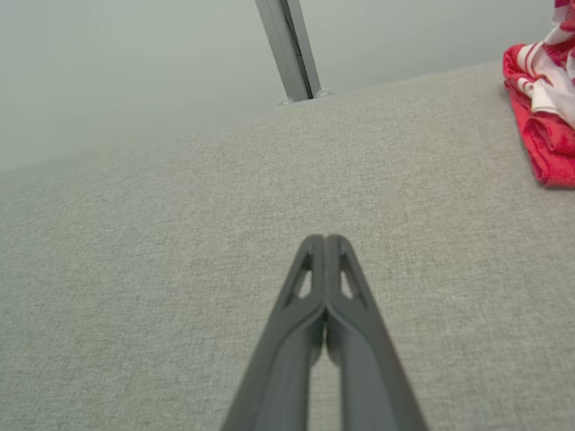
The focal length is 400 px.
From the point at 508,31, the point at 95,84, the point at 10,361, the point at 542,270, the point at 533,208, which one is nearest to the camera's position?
the point at 542,270

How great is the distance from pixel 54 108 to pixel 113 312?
2.289 ft

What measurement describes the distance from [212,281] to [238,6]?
54.0 cm

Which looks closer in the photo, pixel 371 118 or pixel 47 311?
pixel 47 311

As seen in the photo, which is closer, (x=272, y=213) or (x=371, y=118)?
(x=272, y=213)

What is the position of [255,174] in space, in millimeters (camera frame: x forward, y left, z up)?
(320, 25, 33)

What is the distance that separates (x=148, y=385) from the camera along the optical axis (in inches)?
8.07

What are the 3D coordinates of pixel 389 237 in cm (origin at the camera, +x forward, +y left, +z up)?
(22.5, -5.9, -1.3)

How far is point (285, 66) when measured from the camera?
687 millimetres

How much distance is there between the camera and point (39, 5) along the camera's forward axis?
2.232 feet

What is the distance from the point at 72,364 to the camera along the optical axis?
0.229 metres

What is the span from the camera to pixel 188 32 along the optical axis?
0.673 metres

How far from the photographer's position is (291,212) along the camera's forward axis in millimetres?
269

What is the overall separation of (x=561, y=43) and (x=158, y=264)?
322mm

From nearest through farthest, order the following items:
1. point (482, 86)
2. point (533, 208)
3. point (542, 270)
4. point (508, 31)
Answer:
1. point (542, 270)
2. point (533, 208)
3. point (482, 86)
4. point (508, 31)

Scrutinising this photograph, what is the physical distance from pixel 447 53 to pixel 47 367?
66.7cm

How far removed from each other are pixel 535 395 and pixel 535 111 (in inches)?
7.74

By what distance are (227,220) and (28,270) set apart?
0.158 meters

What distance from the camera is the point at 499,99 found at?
309 millimetres

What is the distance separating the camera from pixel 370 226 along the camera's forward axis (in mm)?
236

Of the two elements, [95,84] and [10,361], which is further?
[95,84]

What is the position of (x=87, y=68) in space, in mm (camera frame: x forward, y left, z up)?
(739, 350, 261)

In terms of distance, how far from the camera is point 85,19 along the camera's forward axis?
68.5 centimetres
